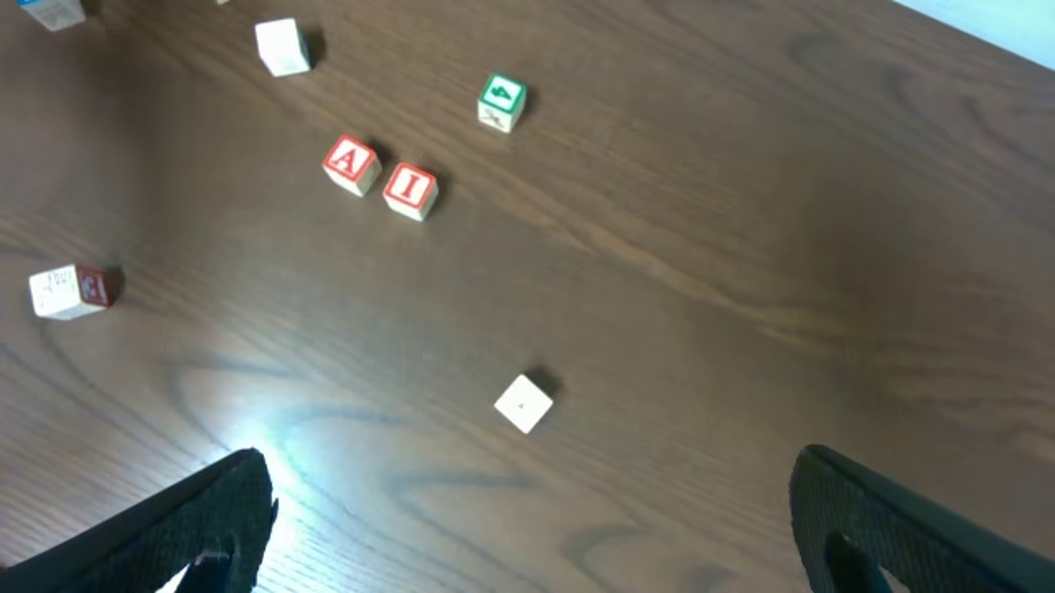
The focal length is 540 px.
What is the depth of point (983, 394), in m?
0.433
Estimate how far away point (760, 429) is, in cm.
41.6
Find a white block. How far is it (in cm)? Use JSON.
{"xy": [281, 42], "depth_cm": 41.6}
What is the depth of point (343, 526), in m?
0.385
